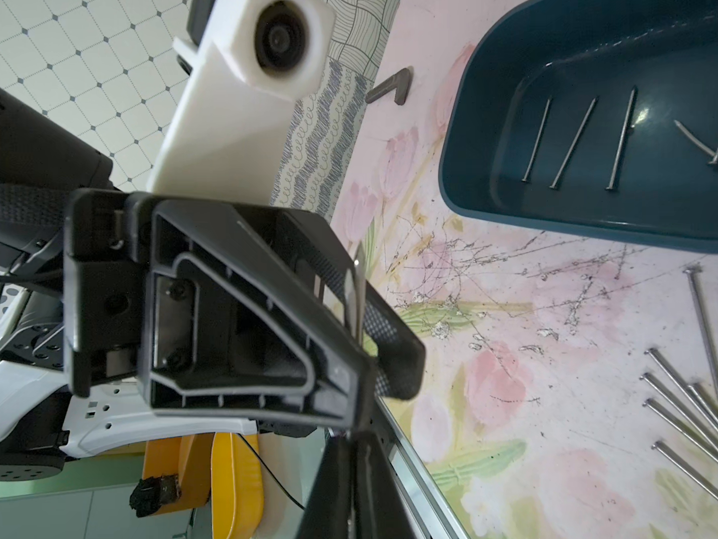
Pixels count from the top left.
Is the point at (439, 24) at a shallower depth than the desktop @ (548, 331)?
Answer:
nope
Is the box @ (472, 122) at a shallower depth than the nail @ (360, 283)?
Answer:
nope
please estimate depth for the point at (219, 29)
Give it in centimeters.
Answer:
approx. 10.4 centimeters
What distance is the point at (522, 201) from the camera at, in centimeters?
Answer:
approx. 31.5 centimeters
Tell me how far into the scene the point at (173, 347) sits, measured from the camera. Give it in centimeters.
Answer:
approx. 11.0 centimeters
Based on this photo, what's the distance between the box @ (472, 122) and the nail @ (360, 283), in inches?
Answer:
approx. 11.3 inches
